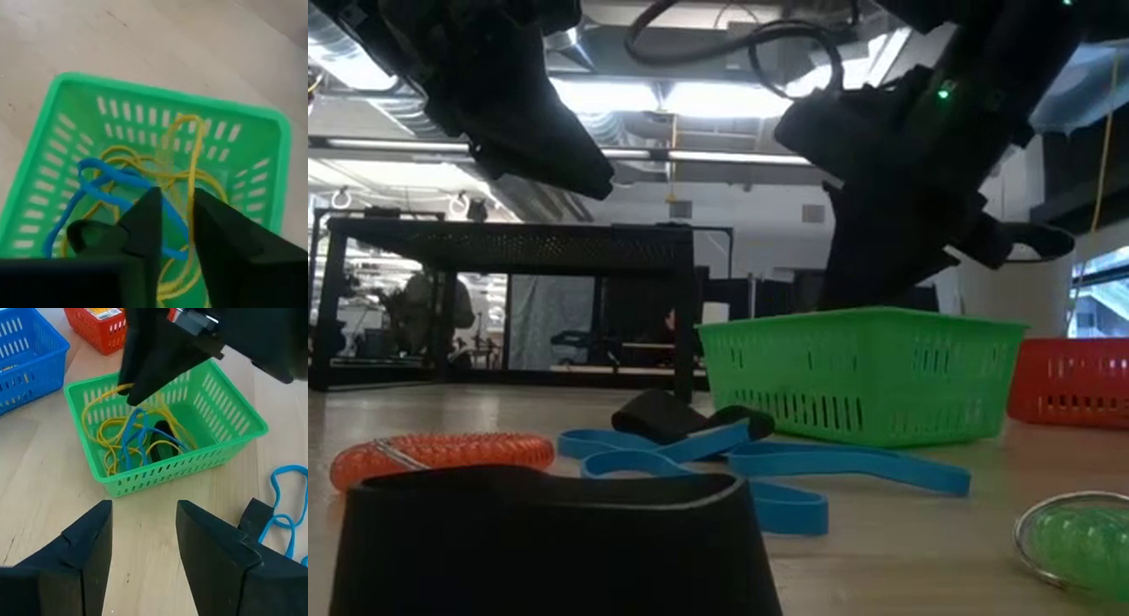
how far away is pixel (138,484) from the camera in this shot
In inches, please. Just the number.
9.4
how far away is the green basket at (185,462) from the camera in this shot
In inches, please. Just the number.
9.1
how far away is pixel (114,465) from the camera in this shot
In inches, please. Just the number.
10.3
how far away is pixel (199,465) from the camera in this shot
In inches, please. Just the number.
10.1
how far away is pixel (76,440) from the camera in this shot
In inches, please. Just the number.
11.2
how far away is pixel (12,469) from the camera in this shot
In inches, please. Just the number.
10.1
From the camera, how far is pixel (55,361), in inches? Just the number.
11.0
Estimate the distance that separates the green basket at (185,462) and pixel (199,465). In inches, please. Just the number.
1.2
